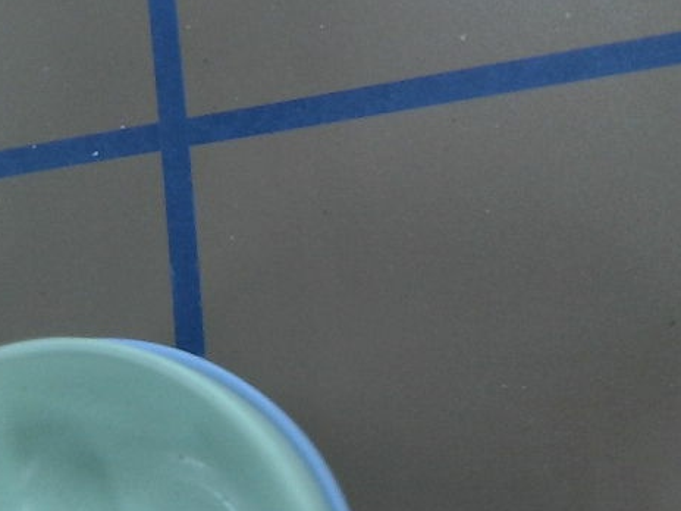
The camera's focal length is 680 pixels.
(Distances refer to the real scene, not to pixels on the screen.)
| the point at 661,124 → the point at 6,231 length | 21.7 cm |
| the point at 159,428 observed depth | 18.8 cm |
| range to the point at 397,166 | 21.5 cm |
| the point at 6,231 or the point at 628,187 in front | The point at 628,187 |
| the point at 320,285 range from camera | 21.5 cm |
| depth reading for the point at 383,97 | 21.8 cm |
